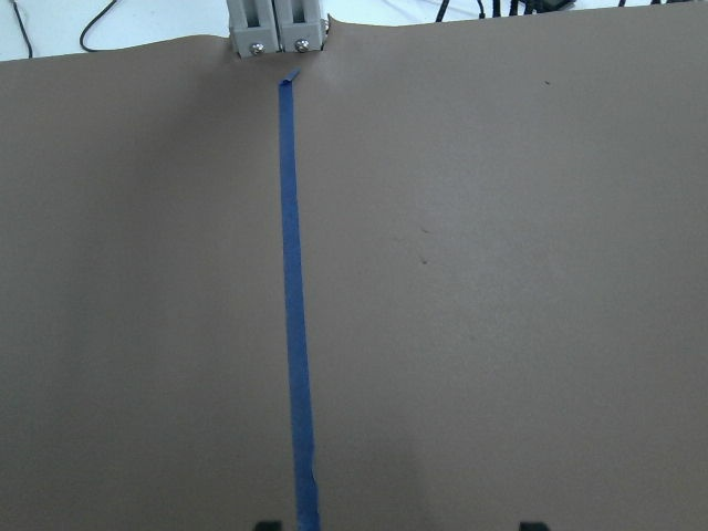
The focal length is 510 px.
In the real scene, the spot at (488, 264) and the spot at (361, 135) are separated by 123 millimetres, point to point.
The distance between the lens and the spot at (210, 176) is 325 millimetres.
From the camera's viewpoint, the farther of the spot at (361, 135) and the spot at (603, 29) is the spot at (603, 29).
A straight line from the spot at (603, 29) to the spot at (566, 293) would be 241 millimetres long.
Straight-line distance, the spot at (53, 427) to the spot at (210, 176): 165 millimetres.
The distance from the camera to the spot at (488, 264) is 287 millimetres.
